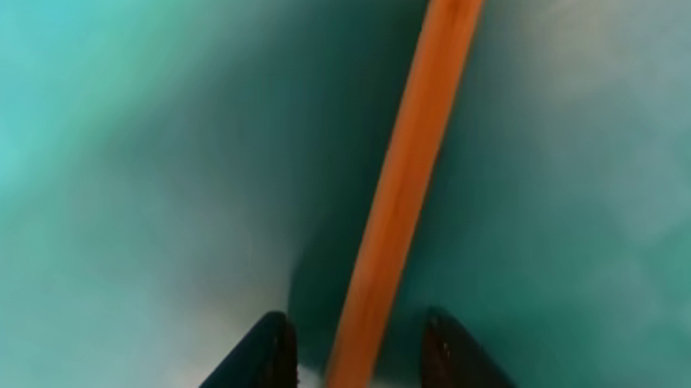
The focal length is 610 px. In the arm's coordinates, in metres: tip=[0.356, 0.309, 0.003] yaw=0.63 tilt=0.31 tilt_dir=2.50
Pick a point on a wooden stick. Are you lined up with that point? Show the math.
Wooden stick: pixel (443, 17)
Going straight down, the gripper lands at: (356, 342)
Error right in the image ≈ 0.013 m
Error up in the image ≈ 0.051 m
Image right, in the arm's axes = (cos(yaw), sin(yaw)) = (cos(0.63), sin(0.63)) = (0.808, 0.589)
Image up, in the arm's axes = (-sin(yaw), cos(yaw)) = (-0.589, 0.808)
Move = error right × image right + error up × image up = 0.013 × (0.808, 0.589) + 0.051 × (-0.589, 0.808) = (-0.020, 0.049) m
New position = tip + move = (0.356, 0.309) + (-0.020, 0.049) = (0.336, 0.358) m
Distance to move = √((-0.020)² + 0.049²) = 0.053 m
Lined up (within 0.02 m)? 0.053 ≥ 0.02, so no
